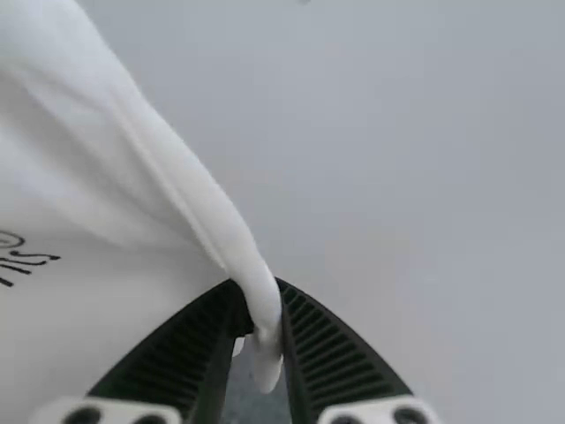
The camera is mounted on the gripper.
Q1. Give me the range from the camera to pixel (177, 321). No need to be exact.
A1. 10 centimetres

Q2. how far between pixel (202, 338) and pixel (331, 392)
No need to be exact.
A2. 3 centimetres

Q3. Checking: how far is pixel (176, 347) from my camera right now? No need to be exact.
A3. 9 centimetres

